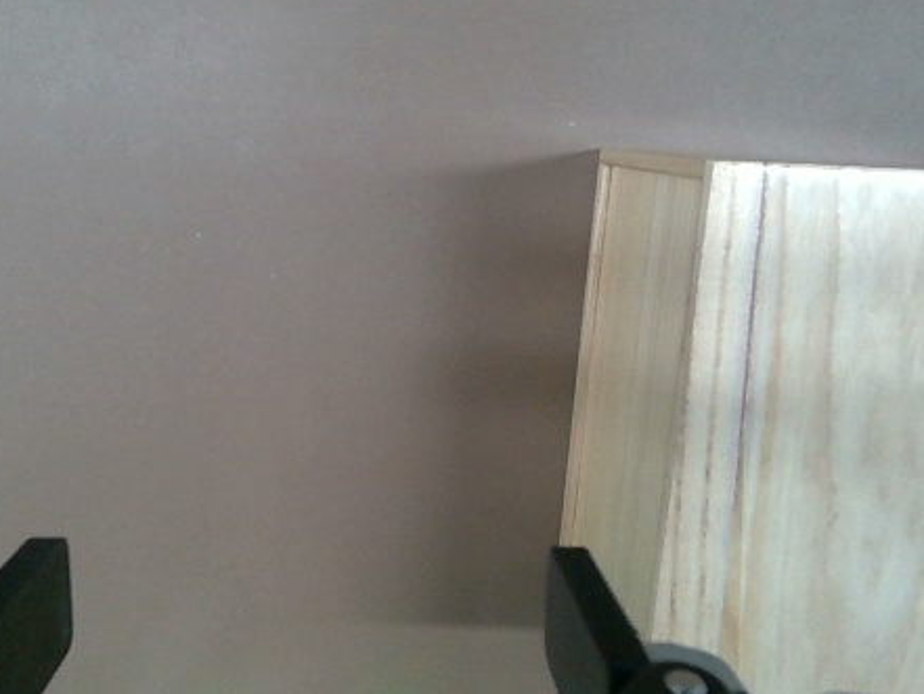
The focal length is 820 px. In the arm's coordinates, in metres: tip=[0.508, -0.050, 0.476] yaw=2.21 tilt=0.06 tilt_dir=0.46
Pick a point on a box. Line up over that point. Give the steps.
Box: pixel (858, 445)
Going straight down, the gripper lands at: (354, 272)
Offset right in the picture ≈ 0.281 m
Offset up in the picture ≈ -0.076 m
Picture right, in the arm's axes = (cos(yaw), sin(yaw)) = (cos(2.21), sin(2.21)) = (-0.597, 0.803)
Picture up, in the arm's axes = (-sin(yaw), cos(yaw)) = (-0.803, -0.597)
Move = offset right × picture right + offset up × picture up = 0.281 × (-0.597, 0.803) + (-0.076) × (-0.803, -0.597) = (-0.107, 0.271) m
Target = tip + move = (0.508, -0.050) + (-0.107, 0.271) = (0.401, 0.221) m
Distance to move = √((-0.107)² + 0.271²) = 0.291 m
Lined up to begin with (within 0.02 m)? 0.291 ≥ 0.02, so no
